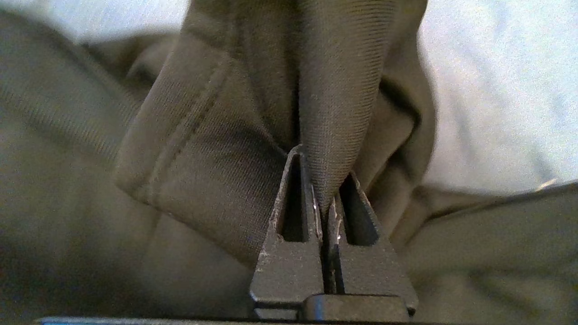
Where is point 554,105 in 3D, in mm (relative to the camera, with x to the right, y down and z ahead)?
(221, -48, 241)

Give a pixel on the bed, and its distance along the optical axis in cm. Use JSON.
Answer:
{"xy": [496, 90], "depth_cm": 24.2}

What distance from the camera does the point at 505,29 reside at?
0.253 metres

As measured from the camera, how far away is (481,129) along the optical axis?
235 mm

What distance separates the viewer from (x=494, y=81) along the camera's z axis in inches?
9.58

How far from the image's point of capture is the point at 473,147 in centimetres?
23.2

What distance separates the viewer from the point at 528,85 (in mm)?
244

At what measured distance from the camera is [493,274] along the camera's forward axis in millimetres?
192

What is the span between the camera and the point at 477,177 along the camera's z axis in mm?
229

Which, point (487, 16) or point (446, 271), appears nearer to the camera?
point (446, 271)

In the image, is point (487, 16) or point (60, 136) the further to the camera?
point (487, 16)

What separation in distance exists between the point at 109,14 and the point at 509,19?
0.346 meters

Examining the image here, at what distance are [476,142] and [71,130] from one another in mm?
288

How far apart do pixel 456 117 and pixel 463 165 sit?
4.0 centimetres

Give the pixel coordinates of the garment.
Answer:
(203, 149)

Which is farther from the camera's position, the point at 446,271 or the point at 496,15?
the point at 496,15

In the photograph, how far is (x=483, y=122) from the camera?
236 millimetres

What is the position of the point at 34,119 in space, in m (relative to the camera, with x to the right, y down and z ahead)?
(-0.155, -0.026, 0.174)

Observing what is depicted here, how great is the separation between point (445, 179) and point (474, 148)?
35 millimetres
